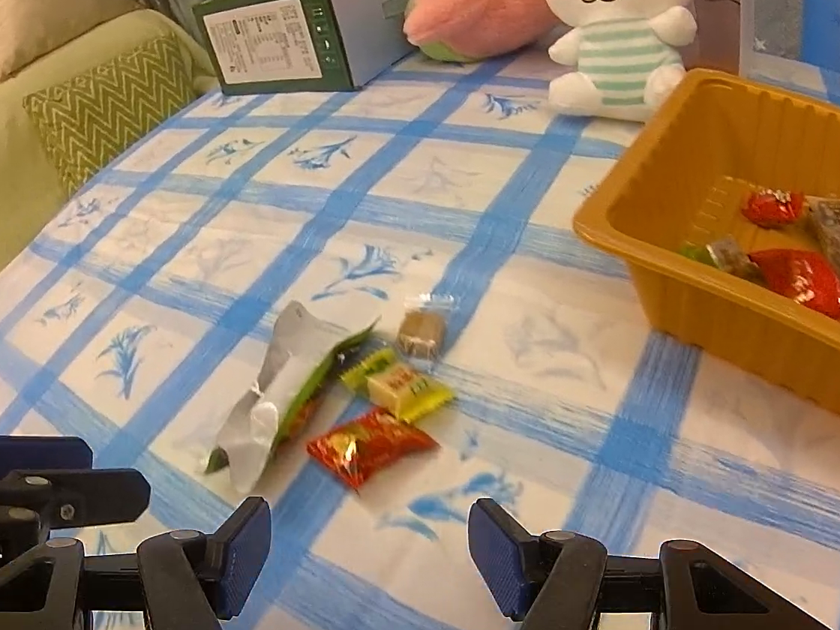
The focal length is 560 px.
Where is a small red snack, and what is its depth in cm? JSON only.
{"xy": [376, 440], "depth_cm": 23.3}
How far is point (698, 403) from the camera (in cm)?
22.0
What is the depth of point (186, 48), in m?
1.290
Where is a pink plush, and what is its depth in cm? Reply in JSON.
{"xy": [480, 4], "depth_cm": 42.8}
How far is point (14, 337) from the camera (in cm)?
40.5
